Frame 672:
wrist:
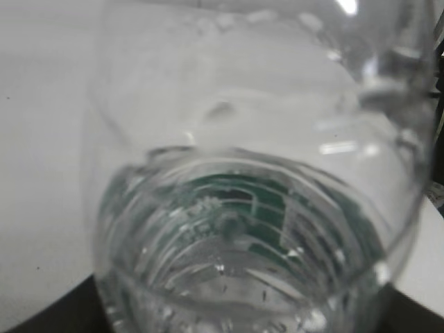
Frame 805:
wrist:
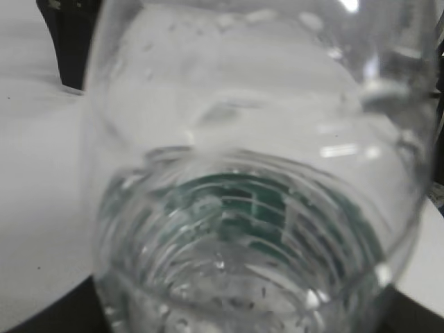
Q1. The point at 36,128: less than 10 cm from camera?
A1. no

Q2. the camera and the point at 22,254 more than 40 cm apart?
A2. no

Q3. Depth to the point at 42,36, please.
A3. 38.3 cm.

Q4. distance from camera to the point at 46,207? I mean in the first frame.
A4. Roughly 19.3 cm from the viewpoint.

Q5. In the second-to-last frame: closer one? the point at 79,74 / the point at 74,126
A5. The point at 74,126, by the look of it.

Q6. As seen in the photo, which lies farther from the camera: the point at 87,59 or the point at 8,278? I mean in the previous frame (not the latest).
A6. The farther one is the point at 87,59.

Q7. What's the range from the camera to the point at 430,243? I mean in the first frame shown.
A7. 23.3 cm from the camera.

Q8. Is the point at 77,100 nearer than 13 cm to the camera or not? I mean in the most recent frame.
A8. no

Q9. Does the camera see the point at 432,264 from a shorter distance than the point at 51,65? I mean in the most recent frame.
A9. yes

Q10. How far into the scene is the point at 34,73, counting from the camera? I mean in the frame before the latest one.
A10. Approximately 31.2 cm.

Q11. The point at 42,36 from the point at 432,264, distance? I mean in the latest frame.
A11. That's roughly 42.2 cm.

